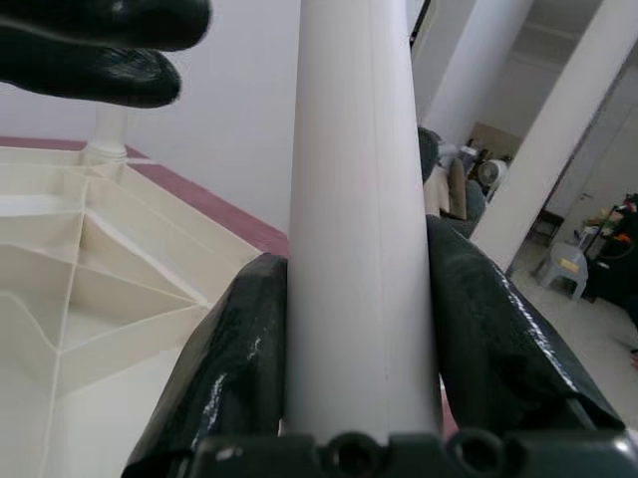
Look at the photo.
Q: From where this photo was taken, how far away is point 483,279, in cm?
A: Approximately 6.7 cm
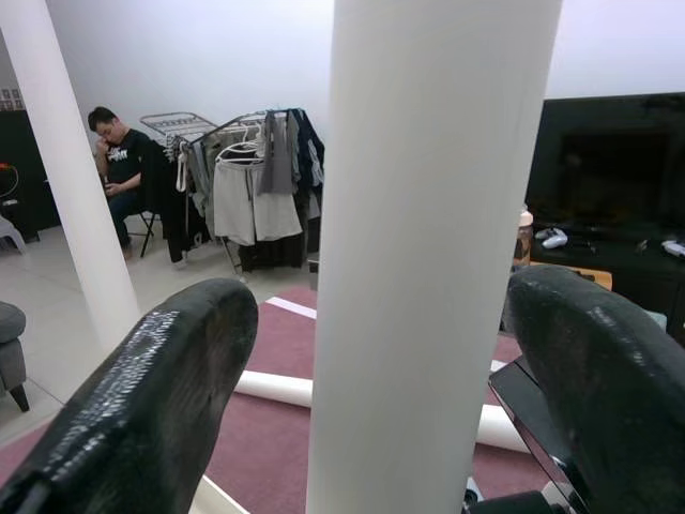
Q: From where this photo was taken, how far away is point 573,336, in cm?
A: Approximately 7.4 cm
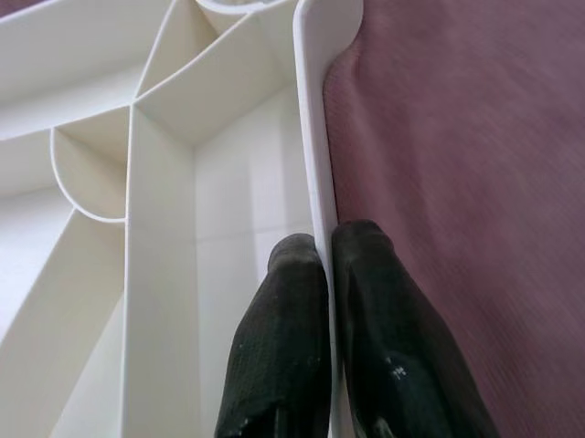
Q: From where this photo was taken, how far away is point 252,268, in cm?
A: Approximately 13.5 cm
